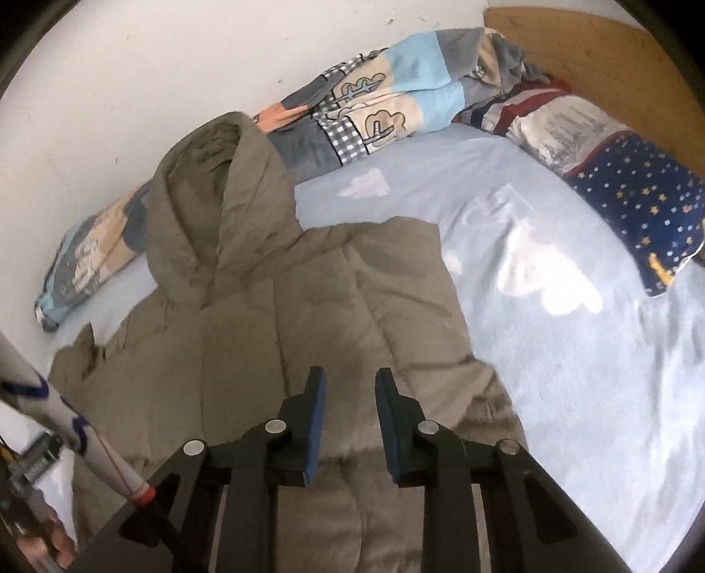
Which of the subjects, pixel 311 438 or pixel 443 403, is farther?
pixel 443 403

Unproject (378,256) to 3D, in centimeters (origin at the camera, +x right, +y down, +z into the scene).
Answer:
(2.4, -3.9, 21.8)

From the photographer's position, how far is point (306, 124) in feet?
1.506

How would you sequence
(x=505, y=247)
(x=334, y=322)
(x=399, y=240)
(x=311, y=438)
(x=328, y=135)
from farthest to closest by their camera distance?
1. (x=328, y=135)
2. (x=505, y=247)
3. (x=399, y=240)
4. (x=334, y=322)
5. (x=311, y=438)

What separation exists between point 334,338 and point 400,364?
49mm

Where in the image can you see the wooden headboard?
(595, 53)

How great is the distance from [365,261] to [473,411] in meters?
0.142

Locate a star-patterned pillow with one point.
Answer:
[639, 210]

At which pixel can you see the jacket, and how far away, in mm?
(331,287), 218 mm

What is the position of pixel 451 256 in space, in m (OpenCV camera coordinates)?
(0.110, -0.051, 0.274)

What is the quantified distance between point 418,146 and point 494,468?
1.830 ft

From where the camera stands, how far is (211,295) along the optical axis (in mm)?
298

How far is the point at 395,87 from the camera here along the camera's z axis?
0.400 m

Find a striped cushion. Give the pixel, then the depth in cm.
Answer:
[541, 114], 35.6 cm

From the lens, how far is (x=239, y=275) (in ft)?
0.975

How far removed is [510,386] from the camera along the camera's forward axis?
0.177 m

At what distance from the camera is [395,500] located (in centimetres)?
12.8

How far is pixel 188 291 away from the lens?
302 millimetres

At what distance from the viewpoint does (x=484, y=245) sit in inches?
10.47

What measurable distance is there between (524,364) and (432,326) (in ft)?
0.302

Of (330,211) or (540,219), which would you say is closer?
(540,219)
